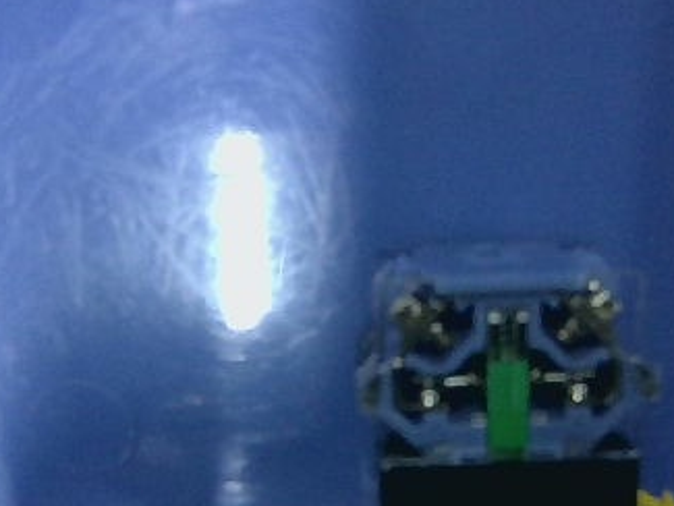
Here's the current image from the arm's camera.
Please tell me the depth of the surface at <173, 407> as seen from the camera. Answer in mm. 152 mm
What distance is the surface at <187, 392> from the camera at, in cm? 15.1 cm
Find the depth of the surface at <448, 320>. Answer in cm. 13.5 cm
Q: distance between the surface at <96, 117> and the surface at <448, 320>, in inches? 2.3 in
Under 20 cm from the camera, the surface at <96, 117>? Yep
